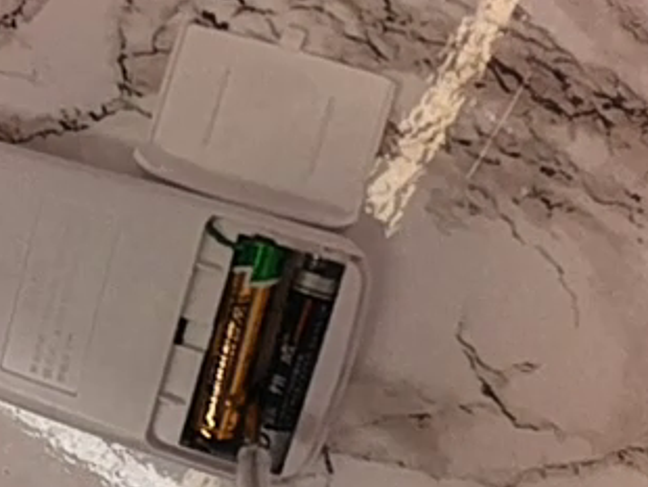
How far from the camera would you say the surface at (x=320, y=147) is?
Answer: 0.153 metres
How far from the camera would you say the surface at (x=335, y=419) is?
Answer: 0.154 metres
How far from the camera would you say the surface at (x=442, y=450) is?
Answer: 0.153 metres
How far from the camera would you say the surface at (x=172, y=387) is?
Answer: 0.139 metres
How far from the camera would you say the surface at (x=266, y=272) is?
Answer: 0.139 metres
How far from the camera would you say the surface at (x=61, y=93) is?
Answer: 0.155 metres
